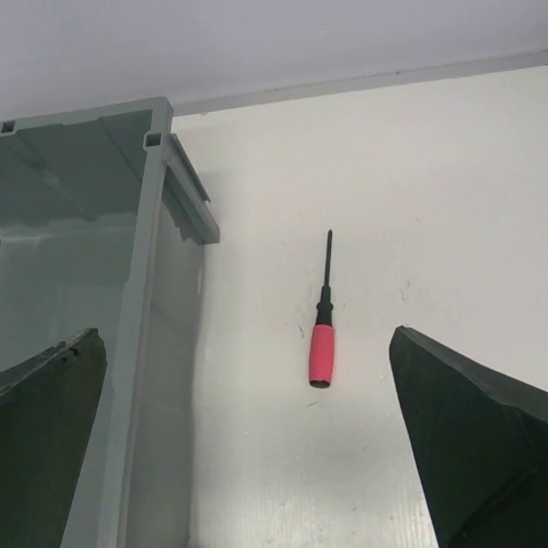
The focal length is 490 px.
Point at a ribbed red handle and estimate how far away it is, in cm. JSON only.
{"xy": [324, 336], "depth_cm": 44.6}
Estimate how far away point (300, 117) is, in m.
0.568
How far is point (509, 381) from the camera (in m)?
0.096
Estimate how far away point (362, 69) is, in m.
0.568
